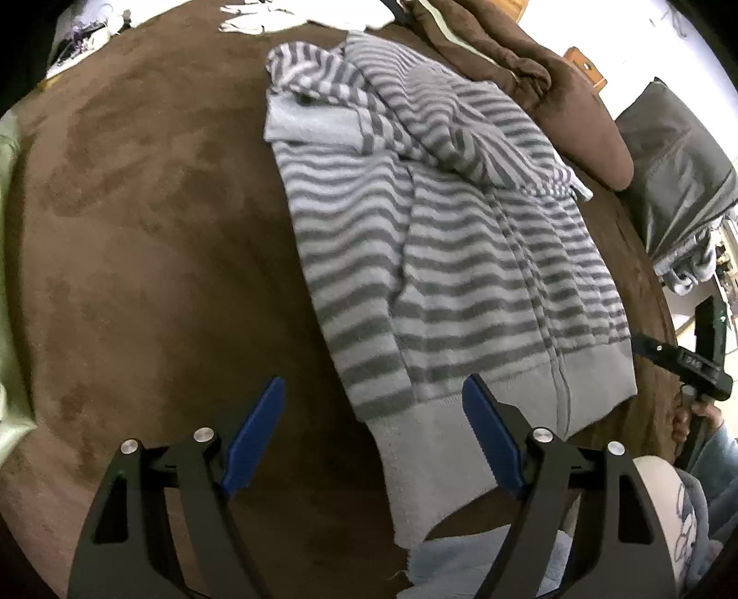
Please determine how far apart the striped hoodie seen at (461, 258) and the surface at (312, 439) are. (Use 'null' if it's out of view.)
Answer:
Around 5.8 in.
